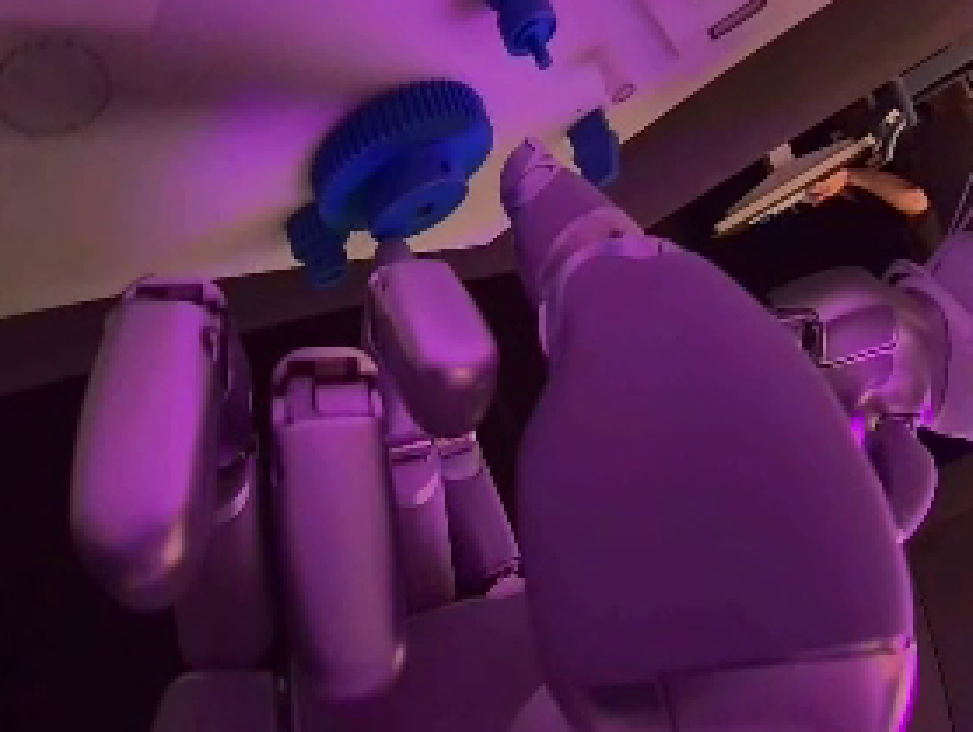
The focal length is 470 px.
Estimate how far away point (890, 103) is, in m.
1.03
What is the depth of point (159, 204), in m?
0.10
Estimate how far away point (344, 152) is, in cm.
12.3
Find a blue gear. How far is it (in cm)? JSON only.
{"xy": [400, 162], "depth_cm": 13.4}
